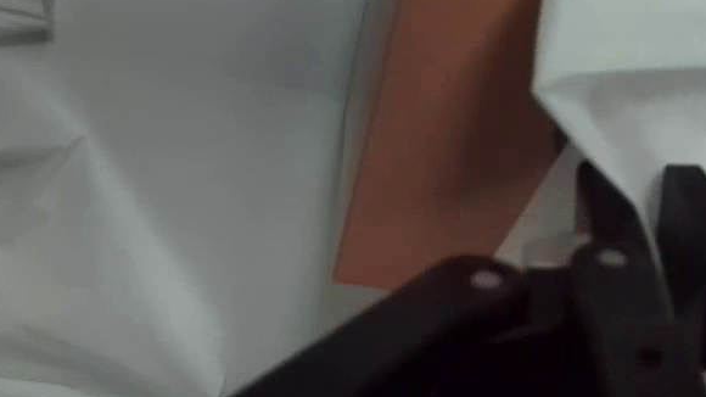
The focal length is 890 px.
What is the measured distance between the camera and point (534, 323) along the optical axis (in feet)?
0.396

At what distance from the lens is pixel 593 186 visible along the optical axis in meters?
0.153

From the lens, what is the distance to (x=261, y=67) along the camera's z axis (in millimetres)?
341

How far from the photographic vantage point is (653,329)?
0.101 metres

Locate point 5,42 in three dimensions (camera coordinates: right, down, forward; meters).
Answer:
(-0.123, -0.057, 0.338)

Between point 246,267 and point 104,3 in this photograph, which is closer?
point 104,3

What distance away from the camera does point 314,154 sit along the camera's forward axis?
1.176 feet

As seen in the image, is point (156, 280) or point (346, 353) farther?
point (156, 280)

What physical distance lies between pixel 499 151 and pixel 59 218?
0.710ft

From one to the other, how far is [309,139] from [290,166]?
0.047 ft

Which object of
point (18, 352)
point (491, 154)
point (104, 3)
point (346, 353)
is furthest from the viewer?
point (18, 352)

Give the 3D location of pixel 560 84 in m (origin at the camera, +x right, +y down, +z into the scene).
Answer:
(0.039, -0.021, 0.162)

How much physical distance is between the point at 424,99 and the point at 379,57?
0.055ft

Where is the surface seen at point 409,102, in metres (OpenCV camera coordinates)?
(0.014, -0.023, 0.213)

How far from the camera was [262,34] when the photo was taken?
334mm

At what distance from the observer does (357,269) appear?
23.8 centimetres

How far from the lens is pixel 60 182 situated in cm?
36.6

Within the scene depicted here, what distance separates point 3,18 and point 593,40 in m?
0.235

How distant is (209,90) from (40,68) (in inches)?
2.36

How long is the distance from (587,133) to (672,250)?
0.026 metres

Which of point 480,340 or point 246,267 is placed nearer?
point 480,340

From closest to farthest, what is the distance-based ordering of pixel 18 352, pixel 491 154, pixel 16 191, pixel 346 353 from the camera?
pixel 346 353 → pixel 491 154 → pixel 16 191 → pixel 18 352

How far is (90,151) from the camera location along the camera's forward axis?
0.359 metres
